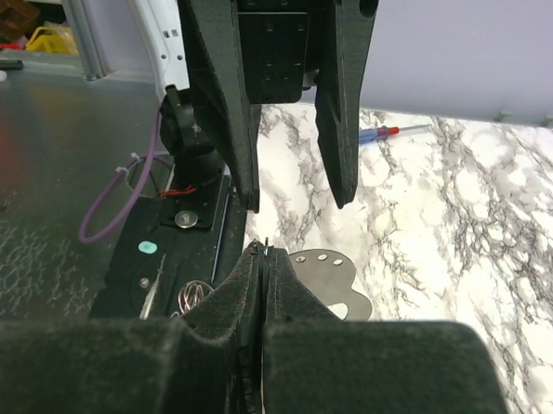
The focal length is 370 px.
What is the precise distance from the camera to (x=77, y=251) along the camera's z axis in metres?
0.449

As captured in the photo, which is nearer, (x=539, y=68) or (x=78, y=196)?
(x=78, y=196)

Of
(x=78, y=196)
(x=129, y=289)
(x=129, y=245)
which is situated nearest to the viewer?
(x=129, y=289)

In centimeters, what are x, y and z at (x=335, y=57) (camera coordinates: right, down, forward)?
(2.4, -6.2, 14.9)

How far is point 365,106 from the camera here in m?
0.770

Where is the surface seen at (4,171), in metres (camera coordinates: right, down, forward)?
(-0.394, -0.052, 0.530)

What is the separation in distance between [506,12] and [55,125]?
2.617 ft

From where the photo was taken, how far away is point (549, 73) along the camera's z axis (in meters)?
0.702

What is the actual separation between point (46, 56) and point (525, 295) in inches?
36.99

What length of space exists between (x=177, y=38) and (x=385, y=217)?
0.359m

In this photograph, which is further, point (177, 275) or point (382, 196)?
point (382, 196)

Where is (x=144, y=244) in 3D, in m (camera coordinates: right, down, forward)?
(-0.165, 0.047, 0.459)

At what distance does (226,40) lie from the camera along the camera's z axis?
0.465 ft

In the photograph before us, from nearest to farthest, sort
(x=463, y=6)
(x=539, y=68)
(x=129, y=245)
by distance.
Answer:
(x=129, y=245) < (x=463, y=6) < (x=539, y=68)

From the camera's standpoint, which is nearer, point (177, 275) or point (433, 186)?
point (177, 275)

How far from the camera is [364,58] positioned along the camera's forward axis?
0.491ft

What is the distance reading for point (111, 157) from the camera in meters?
0.565

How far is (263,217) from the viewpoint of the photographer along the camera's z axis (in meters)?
0.508

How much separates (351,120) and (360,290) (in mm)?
329

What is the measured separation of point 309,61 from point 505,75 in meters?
0.704

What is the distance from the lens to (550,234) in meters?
0.522

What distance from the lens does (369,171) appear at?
589 millimetres

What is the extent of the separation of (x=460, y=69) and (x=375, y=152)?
274 millimetres
